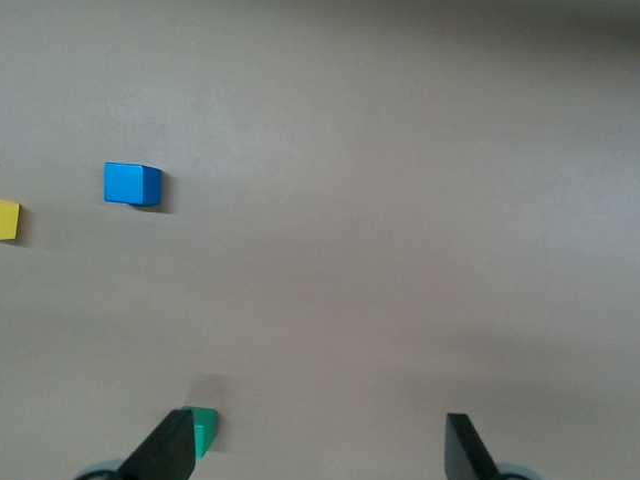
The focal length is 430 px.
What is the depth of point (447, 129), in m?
0.575
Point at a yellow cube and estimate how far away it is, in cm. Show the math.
Position in the image: (7, 220)
Endpoints: (8, 201), (8, 240)
Apparent size = 240 - 201 = 39 px
True size ~ 5.2 cm
Depth = focal length * true size / apparent size = 430 * 5.2 / 39 = 57.3 cm
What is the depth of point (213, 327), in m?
0.611
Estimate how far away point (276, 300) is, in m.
0.606
